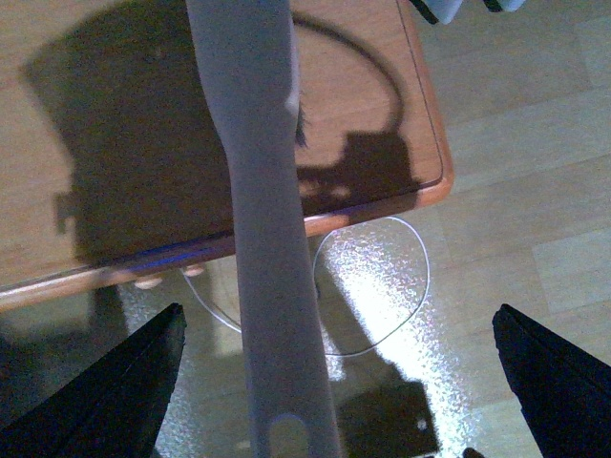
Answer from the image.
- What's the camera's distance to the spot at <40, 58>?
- 7.8 inches
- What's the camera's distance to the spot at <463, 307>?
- 27.3 inches
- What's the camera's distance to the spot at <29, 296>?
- 7.5 inches
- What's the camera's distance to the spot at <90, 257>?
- 7.5 inches
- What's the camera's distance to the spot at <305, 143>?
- 7.5 inches
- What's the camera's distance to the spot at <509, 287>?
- 27.3 inches
